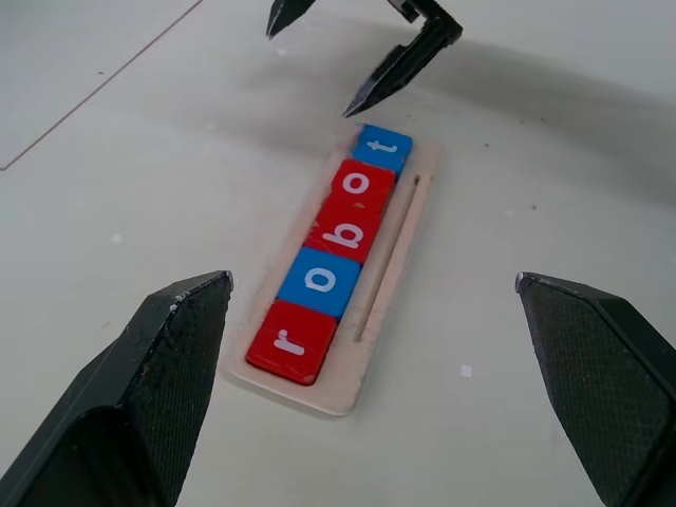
**If you measured straight from the blue tile near (320,282) to the red tile near (343,231) with a ruler, what would you get? Roughly is fine.**
3 cm

**will need to grip the red block near (289,345), how wide is it
Roughly is fine.**
3 cm

**Range to the red block near (289,345)? Roughly is fine.**
18 cm

**The blue tile near (320,282) — depth? Roughly is fine.**
19 cm

**I'm curious how wide the blue tile near (320,282) is. Roughly is fine.**
3 cm

**Would a 7 cm slot accommodate the red tile near (343,231) widthwise? Reply YES or NO.**
YES

